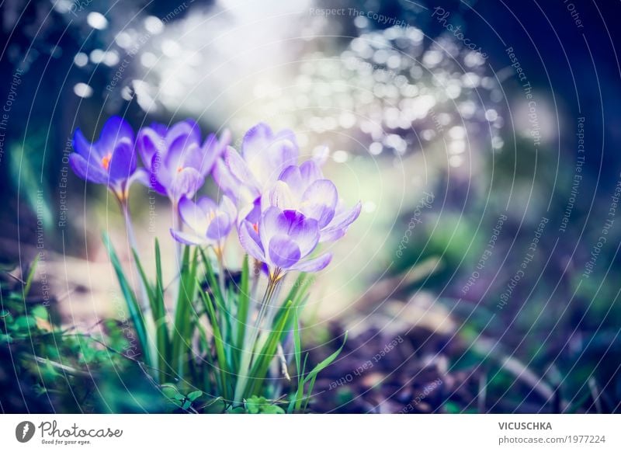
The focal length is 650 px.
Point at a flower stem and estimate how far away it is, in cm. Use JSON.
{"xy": [253, 342], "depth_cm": 29.5}
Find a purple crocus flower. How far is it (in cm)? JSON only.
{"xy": [311, 199], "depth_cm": 28.1}
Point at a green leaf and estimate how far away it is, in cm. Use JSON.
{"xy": [130, 299], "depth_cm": 29.4}
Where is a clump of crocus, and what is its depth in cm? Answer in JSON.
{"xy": [264, 233], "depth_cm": 27.9}
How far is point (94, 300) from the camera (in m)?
0.295
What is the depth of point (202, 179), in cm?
28.9
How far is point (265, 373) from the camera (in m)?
0.296
